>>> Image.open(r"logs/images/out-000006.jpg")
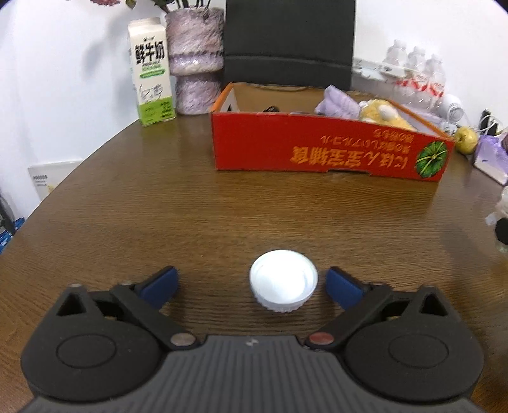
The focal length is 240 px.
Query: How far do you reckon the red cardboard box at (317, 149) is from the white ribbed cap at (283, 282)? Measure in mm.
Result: 171mm
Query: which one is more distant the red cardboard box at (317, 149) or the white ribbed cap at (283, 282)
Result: The red cardboard box
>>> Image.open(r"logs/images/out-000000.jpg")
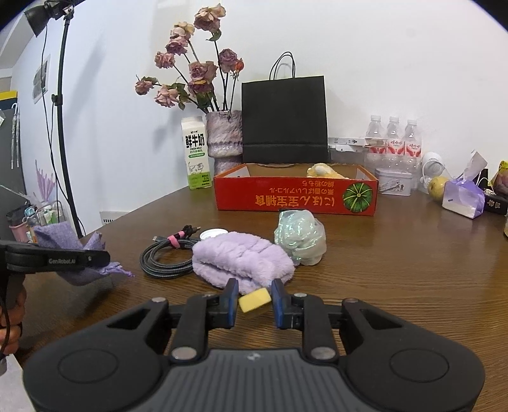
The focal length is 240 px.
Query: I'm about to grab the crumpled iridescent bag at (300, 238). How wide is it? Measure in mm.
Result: 62mm
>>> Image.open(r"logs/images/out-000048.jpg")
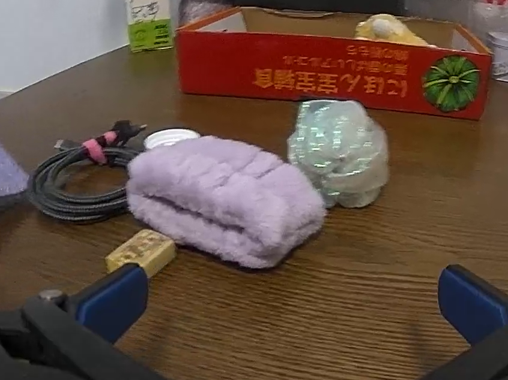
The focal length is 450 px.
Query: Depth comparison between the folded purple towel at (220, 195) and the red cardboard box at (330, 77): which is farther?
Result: The red cardboard box
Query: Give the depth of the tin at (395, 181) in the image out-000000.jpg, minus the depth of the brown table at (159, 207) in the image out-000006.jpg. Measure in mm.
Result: 337mm
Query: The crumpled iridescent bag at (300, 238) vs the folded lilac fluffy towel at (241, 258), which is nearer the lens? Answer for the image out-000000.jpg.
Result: The folded lilac fluffy towel
